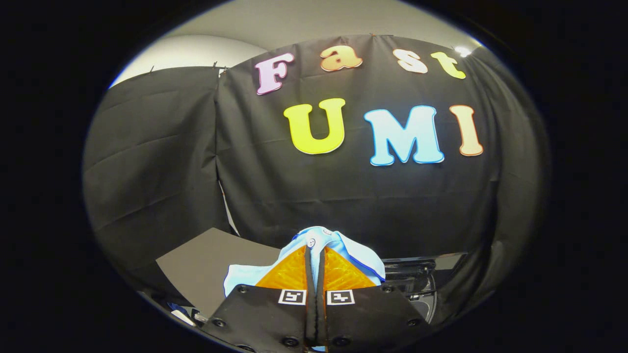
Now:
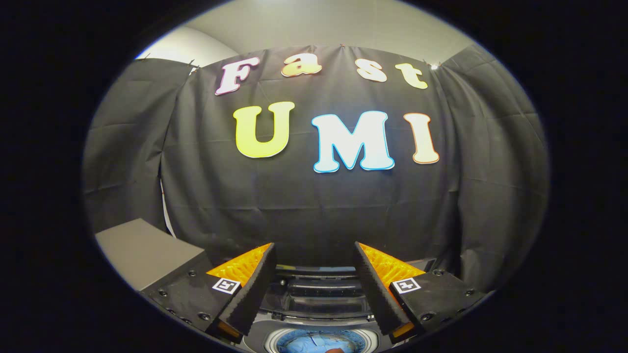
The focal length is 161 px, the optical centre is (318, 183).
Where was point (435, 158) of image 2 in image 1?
[480, 150]
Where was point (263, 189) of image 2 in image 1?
[325, 183]
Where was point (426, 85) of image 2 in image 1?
[464, 75]
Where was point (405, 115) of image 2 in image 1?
[451, 108]
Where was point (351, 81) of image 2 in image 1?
[394, 73]
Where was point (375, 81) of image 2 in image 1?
[417, 72]
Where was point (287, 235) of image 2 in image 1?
[347, 223]
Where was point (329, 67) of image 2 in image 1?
[369, 60]
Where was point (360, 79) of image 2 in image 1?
[403, 71]
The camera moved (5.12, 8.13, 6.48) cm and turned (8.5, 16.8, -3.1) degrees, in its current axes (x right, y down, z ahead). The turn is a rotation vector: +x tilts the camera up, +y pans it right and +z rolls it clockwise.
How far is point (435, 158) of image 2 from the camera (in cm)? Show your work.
Match in image 1: (480, 150)
Lens distortion: too large to triangulate
Depth by eye ≈ 61.5 cm
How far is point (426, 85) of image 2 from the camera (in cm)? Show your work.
Match in image 1: (464, 75)
Lens distortion: too large to triangulate
Depth by eye ≈ 60.0 cm
